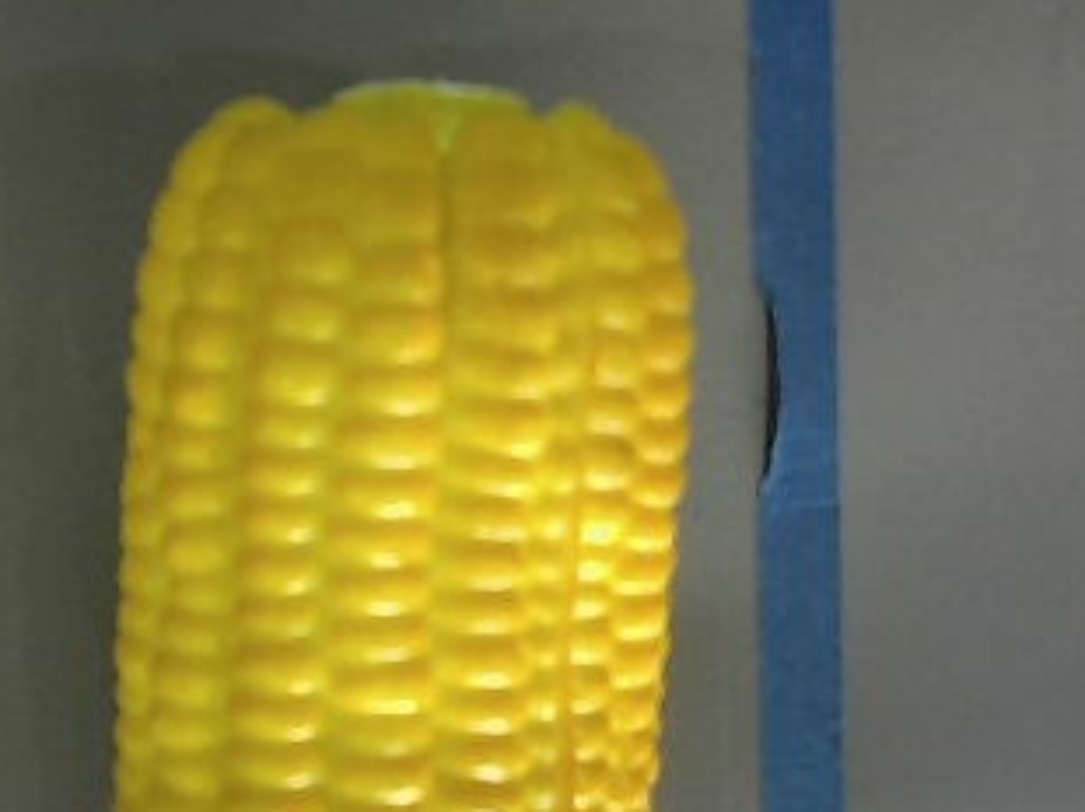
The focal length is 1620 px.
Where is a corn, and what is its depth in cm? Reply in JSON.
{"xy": [418, 320], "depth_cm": 12.7}
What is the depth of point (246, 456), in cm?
13.1
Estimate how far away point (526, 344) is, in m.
0.128
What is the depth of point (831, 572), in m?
0.183
